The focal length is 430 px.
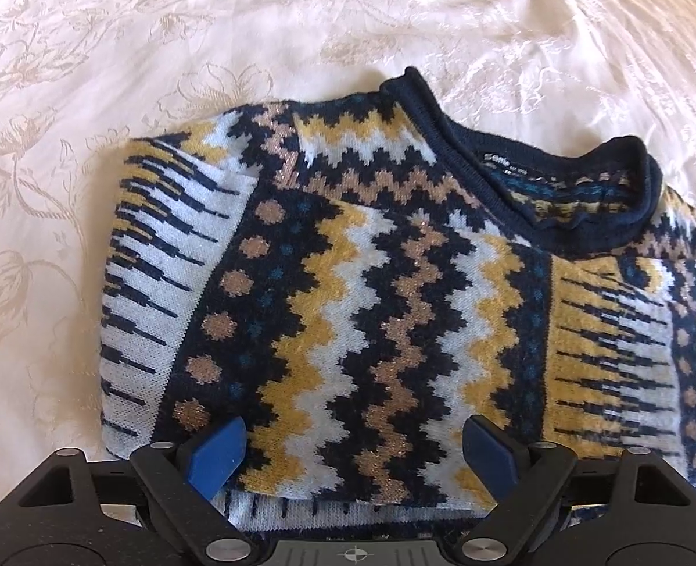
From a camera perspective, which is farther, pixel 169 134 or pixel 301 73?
pixel 301 73

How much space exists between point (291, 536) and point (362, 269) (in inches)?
4.27

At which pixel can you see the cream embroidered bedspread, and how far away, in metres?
[40,168], 0.187 metres

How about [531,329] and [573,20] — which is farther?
[573,20]

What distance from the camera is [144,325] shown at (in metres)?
0.15

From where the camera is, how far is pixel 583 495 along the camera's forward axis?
0.08 meters

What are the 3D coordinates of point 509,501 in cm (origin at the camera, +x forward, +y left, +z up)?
(7.0, -3.1, -4.1)

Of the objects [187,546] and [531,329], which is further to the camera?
[531,329]

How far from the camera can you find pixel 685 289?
213mm

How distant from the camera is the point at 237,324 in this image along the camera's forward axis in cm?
16.2

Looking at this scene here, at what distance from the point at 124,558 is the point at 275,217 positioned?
0.504 feet

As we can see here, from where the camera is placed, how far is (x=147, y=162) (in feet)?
0.58

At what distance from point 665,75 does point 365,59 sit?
0.39 meters

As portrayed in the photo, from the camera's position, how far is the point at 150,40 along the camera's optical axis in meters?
0.24

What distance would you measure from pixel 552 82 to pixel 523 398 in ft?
0.83

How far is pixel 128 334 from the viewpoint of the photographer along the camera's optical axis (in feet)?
0.48

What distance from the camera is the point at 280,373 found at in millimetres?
158

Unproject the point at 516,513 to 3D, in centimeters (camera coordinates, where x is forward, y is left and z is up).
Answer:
(6.6, -3.1, -4.1)
